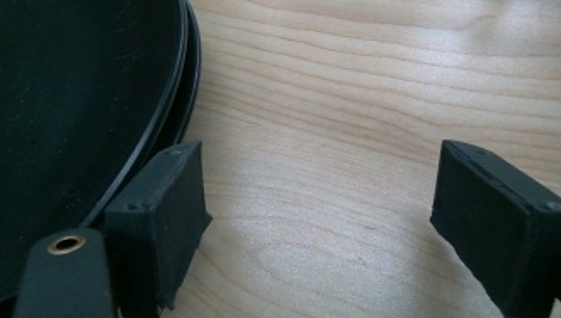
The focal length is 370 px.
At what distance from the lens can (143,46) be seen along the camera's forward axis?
0.12 m

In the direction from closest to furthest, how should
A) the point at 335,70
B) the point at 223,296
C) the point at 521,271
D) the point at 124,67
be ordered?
the point at 521,271 → the point at 223,296 → the point at 124,67 → the point at 335,70

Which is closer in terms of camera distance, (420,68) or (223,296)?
(223,296)

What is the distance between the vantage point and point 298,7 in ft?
0.57

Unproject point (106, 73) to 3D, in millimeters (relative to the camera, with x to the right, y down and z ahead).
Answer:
(-62, -30, 131)

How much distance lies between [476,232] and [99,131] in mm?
108

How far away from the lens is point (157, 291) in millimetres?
67

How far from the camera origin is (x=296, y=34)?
162 millimetres

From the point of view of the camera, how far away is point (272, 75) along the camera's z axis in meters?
0.15

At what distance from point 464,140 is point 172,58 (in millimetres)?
99

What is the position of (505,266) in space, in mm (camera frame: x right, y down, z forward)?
(42, 20, 69)

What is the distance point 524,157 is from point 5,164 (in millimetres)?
167

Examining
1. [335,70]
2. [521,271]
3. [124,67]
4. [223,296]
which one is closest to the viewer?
[521,271]

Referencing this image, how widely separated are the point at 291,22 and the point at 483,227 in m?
0.12

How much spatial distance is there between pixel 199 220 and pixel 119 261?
1.02 inches

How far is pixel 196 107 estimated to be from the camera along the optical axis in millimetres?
145

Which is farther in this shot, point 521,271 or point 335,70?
point 335,70

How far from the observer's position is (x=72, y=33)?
0.484 ft

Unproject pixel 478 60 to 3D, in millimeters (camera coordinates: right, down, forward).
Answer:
(79, -39, 143)

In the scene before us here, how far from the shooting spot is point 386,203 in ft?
0.38

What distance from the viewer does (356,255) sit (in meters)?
0.11

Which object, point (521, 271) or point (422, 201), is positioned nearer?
point (521, 271)

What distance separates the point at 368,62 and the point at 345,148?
4.4cm
